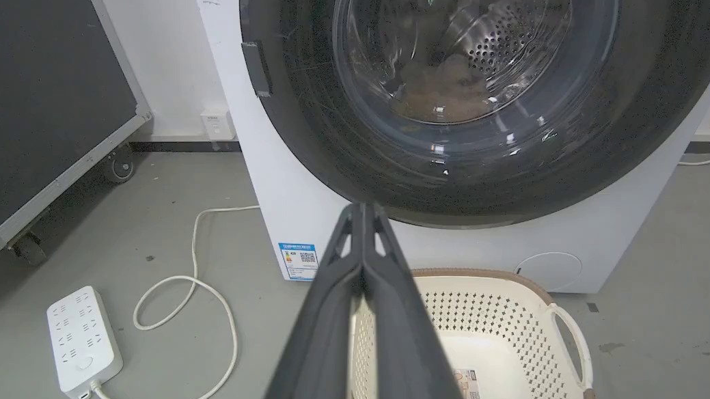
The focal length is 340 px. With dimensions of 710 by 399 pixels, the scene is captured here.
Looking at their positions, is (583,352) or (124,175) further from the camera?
(124,175)

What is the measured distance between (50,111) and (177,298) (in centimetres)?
57.2

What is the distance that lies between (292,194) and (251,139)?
0.11 meters

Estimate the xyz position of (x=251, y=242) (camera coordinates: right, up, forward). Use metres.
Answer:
(-0.260, -0.108, 0.845)

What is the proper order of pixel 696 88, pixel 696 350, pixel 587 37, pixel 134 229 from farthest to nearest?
1. pixel 134 229
2. pixel 696 350
3. pixel 587 37
4. pixel 696 88

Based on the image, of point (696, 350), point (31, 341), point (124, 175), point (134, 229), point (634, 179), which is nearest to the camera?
point (634, 179)

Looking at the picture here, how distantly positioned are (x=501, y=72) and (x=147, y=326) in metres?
0.80

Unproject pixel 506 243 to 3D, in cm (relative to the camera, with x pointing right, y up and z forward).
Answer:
(26.6, -7.7, 56.2)

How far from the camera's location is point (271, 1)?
1.206 feet

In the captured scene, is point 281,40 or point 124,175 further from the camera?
point 124,175

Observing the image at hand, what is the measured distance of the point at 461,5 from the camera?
1.282ft

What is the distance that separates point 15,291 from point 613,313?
52.95 inches

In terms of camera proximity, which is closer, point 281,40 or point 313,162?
point 281,40

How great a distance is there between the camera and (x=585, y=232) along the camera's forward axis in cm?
53.0

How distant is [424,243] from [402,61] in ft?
1.00

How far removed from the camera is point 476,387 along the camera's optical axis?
528 mm

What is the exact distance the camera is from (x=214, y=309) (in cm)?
70.1

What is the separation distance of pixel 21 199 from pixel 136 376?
19.58 inches

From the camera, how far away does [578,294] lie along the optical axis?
65.5 cm

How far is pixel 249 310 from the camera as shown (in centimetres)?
69.0

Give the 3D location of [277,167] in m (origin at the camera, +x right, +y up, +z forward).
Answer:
(-0.120, 0.051, 0.527)

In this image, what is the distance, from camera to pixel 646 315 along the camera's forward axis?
0.60m

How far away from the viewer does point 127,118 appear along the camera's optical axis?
3.579ft
